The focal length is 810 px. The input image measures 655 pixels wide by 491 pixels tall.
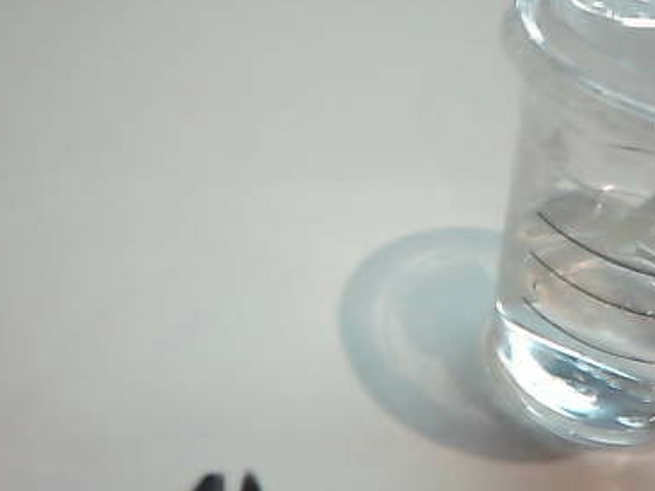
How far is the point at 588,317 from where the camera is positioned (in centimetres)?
21.8

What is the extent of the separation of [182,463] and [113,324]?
6.0 centimetres

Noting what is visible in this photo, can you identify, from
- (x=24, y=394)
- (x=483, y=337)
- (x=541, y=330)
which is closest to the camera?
(x=541, y=330)

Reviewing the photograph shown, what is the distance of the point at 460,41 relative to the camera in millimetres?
439

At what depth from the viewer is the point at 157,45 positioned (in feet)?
1.373

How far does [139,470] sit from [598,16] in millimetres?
176

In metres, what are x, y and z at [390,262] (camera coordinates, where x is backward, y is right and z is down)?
(-0.306, 0.024, 0.006)

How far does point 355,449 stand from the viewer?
0.247 m

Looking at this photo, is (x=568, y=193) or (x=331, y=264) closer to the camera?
(x=568, y=193)

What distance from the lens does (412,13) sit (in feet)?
1.510

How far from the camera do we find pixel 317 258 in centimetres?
30.6

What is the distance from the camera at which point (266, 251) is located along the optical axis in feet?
1.009

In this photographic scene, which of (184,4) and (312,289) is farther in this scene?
(184,4)

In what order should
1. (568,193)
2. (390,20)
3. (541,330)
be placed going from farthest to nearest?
(390,20) > (541,330) > (568,193)

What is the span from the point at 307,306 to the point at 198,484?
7.6cm

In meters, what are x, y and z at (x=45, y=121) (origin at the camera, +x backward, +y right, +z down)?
(-0.362, -0.128, -0.056)

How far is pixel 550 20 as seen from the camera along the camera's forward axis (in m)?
0.193

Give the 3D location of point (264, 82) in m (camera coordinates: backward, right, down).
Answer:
(-0.397, -0.031, -0.081)

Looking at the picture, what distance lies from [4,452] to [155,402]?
45 millimetres

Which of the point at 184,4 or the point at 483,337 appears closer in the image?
the point at 483,337

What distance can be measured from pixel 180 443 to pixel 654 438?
14.3cm

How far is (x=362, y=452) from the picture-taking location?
24.6cm

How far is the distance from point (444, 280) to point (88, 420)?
13.3 cm
